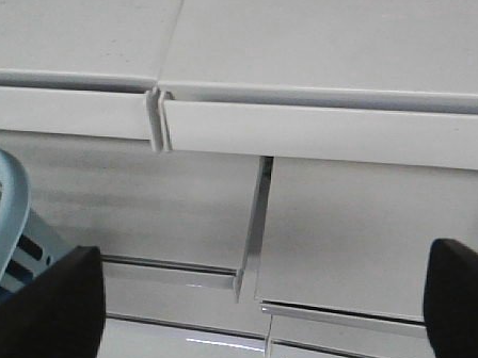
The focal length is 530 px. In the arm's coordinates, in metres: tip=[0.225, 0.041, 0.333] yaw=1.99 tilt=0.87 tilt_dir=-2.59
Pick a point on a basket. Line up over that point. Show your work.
Basket: pixel (8, 200)
Where the gripper would land: (287, 331)
Error right in the picture ≈ -0.162 m
Error up in the picture ≈ 0.082 m
Picture right, in the arm's axes = (cos(yaw), sin(yaw)) = (cos(1.99), sin(1.99)) = (-0.407, 0.913)
Picture up, in the arm's axes = (-sin(yaw), cos(yaw)) = (-0.913, -0.407)
Move = error right × picture right + error up × picture up = -0.162 × (-0.407, 0.913) + 0.082 × (-0.913, -0.407) = (-0.009, -0.181) m
New position = tip + move = (0.225, 0.041) + (-0.009, -0.181) = (0.216, -0.140) m
Distance to move = √((-0.009)² + (-0.181)²) = 0.181 m
Lined up before the move (within 0.02 m)? 0.181 ≥ 0.02, so no
